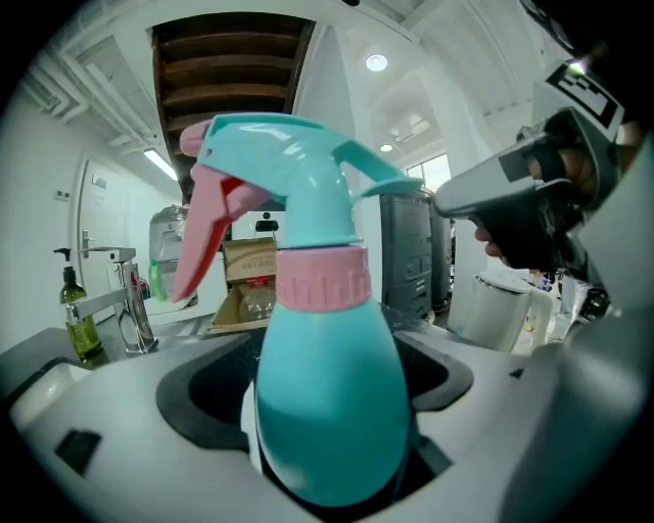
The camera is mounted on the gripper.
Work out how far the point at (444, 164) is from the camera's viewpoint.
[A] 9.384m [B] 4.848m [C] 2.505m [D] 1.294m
B
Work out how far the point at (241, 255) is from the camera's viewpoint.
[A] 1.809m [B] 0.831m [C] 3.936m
B
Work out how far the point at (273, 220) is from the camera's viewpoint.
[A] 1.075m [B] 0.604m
A
